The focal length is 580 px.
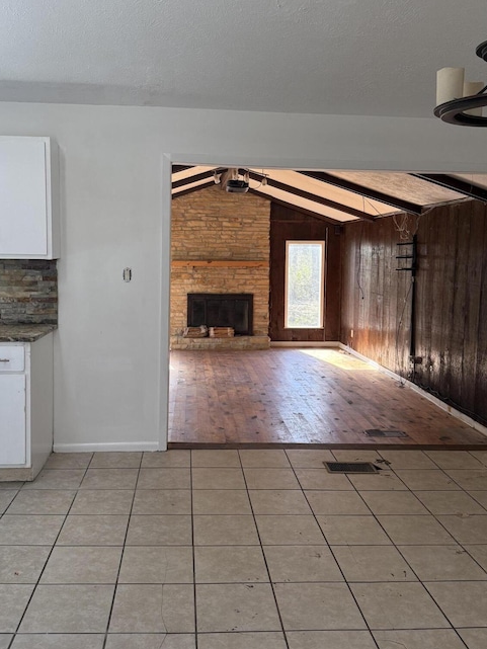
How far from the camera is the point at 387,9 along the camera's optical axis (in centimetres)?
240

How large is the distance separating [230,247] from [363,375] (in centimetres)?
352

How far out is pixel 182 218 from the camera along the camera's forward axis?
983cm

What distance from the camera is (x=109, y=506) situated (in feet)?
10.4

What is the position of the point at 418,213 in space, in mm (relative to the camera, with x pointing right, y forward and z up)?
(2087, 6880, 1333)

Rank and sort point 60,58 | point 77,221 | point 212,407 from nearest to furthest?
point 60,58 → point 77,221 → point 212,407

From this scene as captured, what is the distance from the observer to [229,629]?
2189 millimetres

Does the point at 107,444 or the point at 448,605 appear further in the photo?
the point at 107,444

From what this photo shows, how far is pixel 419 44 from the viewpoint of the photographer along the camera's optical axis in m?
2.72

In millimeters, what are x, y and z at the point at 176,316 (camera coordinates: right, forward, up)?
(-1150, 9884, 145)

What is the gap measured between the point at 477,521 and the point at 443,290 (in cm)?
355

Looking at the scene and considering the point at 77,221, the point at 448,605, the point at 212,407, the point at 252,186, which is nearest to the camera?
the point at 448,605

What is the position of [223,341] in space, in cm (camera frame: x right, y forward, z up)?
(-35, 977, -28)

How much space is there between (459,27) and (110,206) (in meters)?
2.32

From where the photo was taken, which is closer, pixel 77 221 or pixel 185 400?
pixel 77 221

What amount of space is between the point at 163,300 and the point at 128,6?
1937mm

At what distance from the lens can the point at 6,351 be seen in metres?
3.33

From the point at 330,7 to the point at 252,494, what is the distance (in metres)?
2.53

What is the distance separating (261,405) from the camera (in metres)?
5.83

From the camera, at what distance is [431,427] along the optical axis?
17.7ft

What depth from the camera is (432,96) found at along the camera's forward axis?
11.4ft

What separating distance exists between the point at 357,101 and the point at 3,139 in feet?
7.26

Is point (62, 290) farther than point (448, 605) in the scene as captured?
Yes
